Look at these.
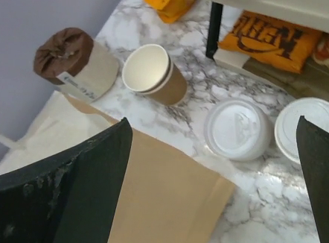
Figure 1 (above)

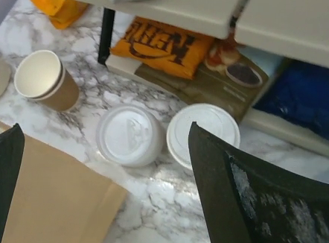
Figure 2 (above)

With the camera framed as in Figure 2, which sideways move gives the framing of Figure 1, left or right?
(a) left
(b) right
(a)
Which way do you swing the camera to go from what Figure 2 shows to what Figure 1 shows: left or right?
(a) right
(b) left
(b)
